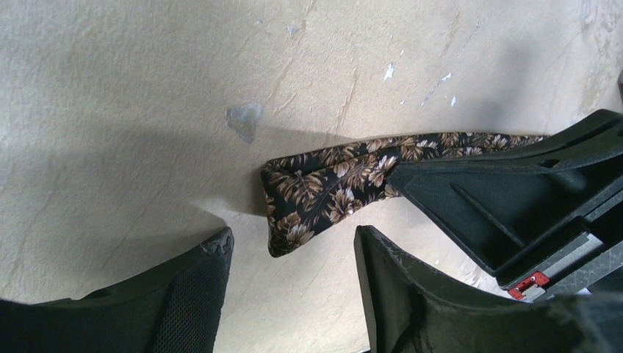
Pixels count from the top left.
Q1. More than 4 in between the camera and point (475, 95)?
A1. yes

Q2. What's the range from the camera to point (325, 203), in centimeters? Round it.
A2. 15 cm

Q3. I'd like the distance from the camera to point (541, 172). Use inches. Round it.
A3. 6 in

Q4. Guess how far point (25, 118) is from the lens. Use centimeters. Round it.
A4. 9 cm

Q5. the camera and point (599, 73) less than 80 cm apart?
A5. yes

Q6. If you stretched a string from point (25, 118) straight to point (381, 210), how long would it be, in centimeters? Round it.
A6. 18 cm

